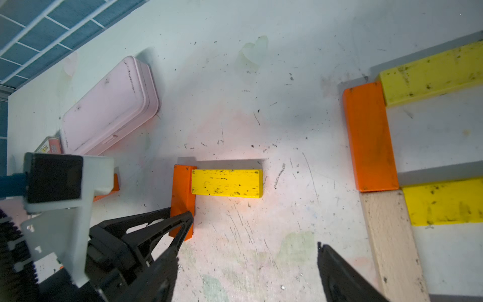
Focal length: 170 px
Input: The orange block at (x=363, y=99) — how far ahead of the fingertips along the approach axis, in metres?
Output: roughly 0.10 m
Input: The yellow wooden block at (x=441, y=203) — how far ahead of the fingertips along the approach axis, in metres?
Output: roughly 0.04 m
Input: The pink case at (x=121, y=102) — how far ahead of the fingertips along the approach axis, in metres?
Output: roughly 0.19 m
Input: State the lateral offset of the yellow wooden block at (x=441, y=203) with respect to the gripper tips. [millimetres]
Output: right 152 mm
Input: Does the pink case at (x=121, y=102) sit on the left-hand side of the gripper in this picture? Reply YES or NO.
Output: YES
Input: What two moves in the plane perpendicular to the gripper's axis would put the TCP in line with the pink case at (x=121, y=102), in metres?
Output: left 0.18 m and up 0.04 m
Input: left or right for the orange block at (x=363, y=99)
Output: right
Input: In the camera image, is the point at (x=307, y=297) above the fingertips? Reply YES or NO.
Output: NO
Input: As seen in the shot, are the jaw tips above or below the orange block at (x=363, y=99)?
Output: below
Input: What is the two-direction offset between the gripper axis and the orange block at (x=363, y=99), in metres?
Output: right 0.11 m and up 0.06 m
